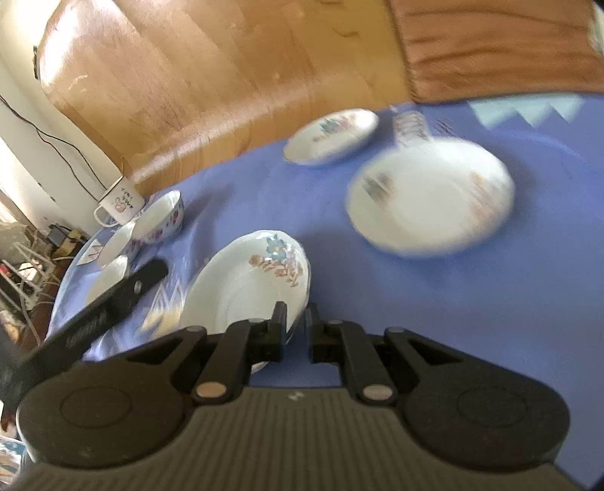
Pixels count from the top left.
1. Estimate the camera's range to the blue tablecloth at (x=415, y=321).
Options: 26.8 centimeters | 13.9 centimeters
13.9 centimeters
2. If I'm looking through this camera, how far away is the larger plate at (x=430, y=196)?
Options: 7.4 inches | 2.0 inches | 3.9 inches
7.4 inches
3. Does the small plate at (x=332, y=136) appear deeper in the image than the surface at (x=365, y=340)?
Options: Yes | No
Yes
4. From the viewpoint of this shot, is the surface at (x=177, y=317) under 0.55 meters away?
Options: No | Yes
Yes
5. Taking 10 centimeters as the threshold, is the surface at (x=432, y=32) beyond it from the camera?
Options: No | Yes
Yes
